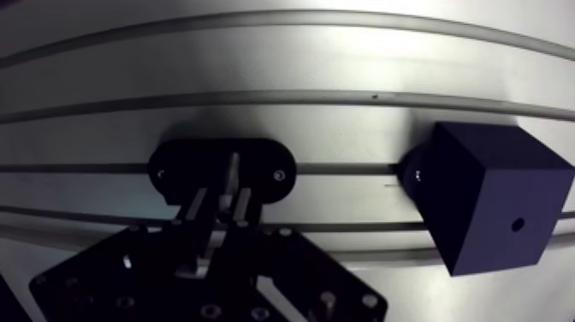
**What's the distance from my viewpoint to point 33,88? No need to be exact. Answer in a sentence.**
Along the camera's viewing axis, point 33,88 is 20 centimetres out.

**What's nearer the camera in this picture, point 102,183 or point 525,117? Answer in a sentence.**
Of point 102,183 and point 525,117, the camera is closer to point 525,117.

**Need depth of point 490,217 from the camera. No need to be exact. Answer in a sentence.**
The picture puts point 490,217 at a depth of 15 centimetres.

